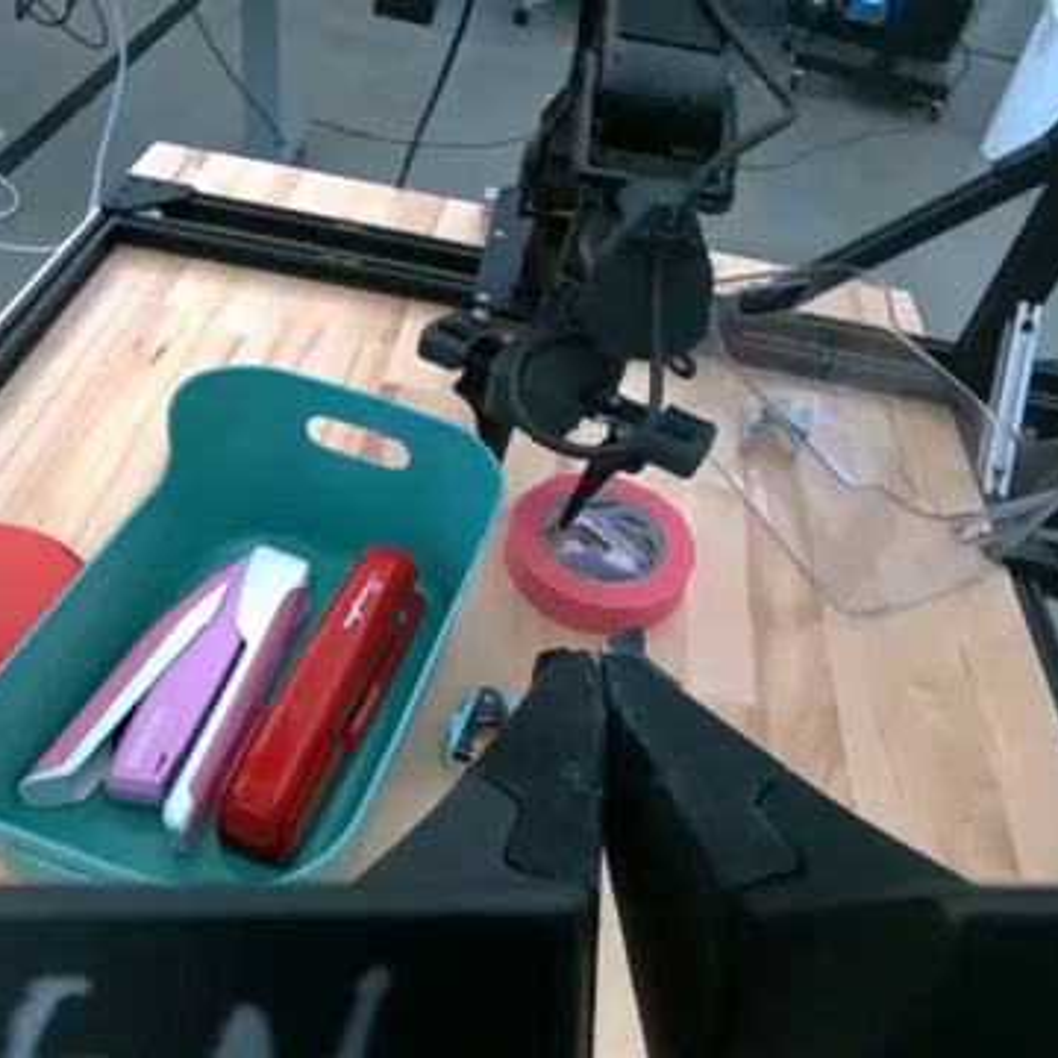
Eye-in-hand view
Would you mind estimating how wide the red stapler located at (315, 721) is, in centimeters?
4.5 cm
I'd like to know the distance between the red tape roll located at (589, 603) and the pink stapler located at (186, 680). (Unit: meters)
0.230 m
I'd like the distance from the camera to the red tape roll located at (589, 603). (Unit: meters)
0.568 m
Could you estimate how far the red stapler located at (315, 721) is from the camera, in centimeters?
44.7 cm
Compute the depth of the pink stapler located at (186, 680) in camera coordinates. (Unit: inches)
18.5 in
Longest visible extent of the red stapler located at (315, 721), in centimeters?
16.5 cm
